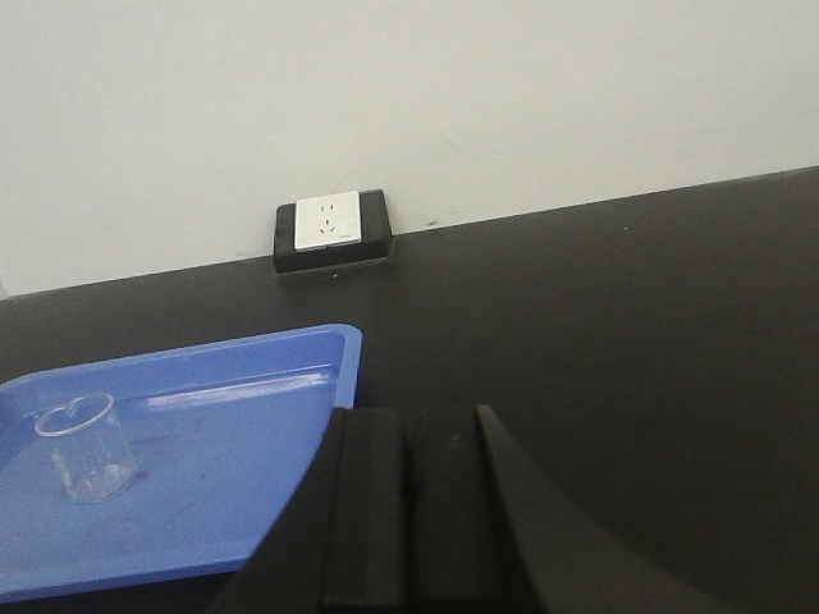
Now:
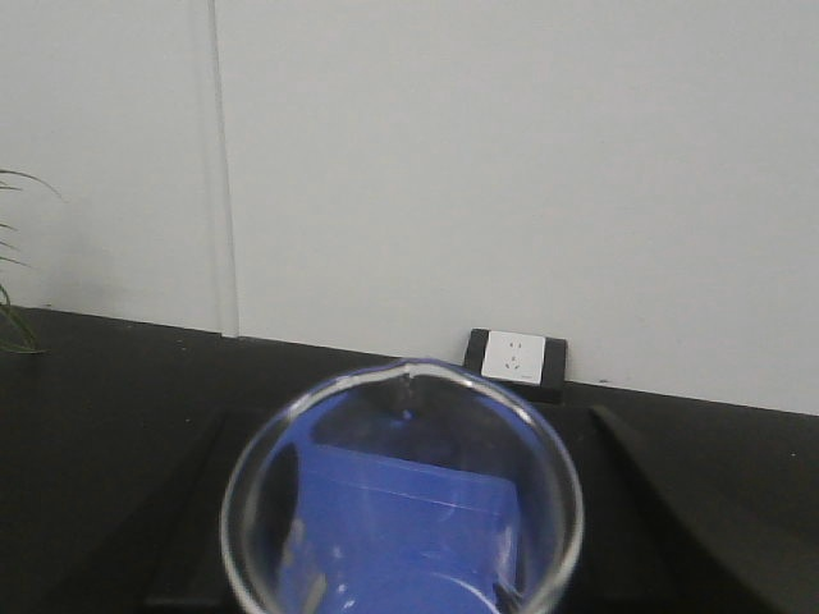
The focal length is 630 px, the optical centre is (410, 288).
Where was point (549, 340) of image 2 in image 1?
[363, 194]
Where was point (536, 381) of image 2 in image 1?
[357, 238]
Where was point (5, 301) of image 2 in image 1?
out of view
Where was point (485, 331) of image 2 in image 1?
[292, 205]
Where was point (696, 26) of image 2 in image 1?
out of view
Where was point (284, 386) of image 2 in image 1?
[60, 326]
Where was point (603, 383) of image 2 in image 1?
[431, 225]
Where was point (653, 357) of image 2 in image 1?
[474, 181]
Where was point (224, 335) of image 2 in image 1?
out of view
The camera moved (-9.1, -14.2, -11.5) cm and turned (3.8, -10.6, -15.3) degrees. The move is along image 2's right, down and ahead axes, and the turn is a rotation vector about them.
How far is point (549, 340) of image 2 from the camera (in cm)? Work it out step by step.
Same point in image 1: (363, 194)
Lens distortion: small
Corrected for the turn = (363, 194) rotated by (-3.8, 10.6, 15.3) degrees = (499, 242)
Parallax in y = 242 - 340 = -98 px
Pixels from centre = 242 - 288 = -46 px
Depth = (focal length * move down - pixels from centre * move ahead) / parallax = (630 * (-14.2) - (-46) * (-11.5)) / (-98) = (-8946 - 529) / (-98) = -9475 / (-98) = 96.7 cm
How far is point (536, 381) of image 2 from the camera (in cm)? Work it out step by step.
Same point in image 1: (357, 238)
Lens distortion: small
Corrected for the turn = (357, 238) rotated by (-3.8, 10.6, 15.3) degrees = (482, 283)
Parallax in y = 283 - 381 = -98 px
Pixels from centre = 283 - 288 = -5 px
Depth = (focal length * move down - pixels from centre * move ahead) / parallax = (630 * (-14.2) - (-5) * (-11.5)) / (-98) = (-8946 - 57.5) / (-98) = -9003.5 / (-98) = 91.9 cm
